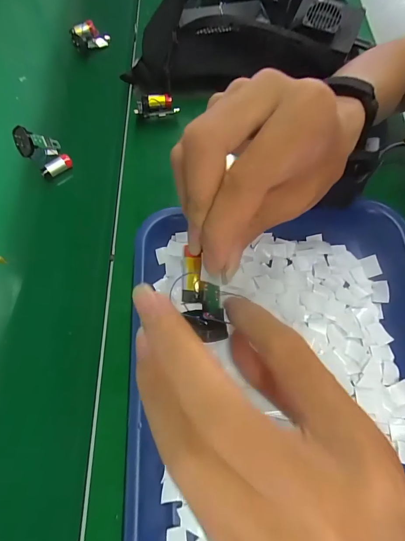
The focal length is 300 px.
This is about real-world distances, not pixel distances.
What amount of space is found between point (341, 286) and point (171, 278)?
0.535ft

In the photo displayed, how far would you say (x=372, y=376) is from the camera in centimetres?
27.1

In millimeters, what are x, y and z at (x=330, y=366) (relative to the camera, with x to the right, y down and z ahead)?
(109, 82, 274)

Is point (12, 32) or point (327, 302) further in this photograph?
point (12, 32)

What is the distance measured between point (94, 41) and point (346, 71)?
1.158 feet

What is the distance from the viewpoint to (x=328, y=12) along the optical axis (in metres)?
0.351

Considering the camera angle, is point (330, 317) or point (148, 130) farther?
point (148, 130)

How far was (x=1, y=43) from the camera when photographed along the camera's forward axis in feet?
3.694

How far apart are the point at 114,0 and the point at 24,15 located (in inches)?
25.17

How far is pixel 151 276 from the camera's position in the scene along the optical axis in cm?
28.2

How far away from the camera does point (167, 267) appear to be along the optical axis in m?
0.296

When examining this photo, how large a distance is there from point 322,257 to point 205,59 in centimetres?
27.5

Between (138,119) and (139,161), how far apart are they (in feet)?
0.210

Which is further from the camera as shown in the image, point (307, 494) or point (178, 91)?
point (178, 91)

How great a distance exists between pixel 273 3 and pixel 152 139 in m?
0.295

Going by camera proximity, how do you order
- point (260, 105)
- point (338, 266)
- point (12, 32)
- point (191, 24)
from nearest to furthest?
point (260, 105), point (338, 266), point (191, 24), point (12, 32)

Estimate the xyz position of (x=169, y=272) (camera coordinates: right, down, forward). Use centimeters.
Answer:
(-3.4, 0.2, 29.4)

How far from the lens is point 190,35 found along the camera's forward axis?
1.155 ft

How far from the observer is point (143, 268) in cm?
28.1

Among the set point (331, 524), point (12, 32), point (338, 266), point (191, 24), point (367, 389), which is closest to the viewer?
point (331, 524)

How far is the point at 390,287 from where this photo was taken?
0.291m

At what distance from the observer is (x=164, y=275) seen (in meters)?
0.293

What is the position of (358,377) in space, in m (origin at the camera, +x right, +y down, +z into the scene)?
(0.131, 0.090, 0.271)
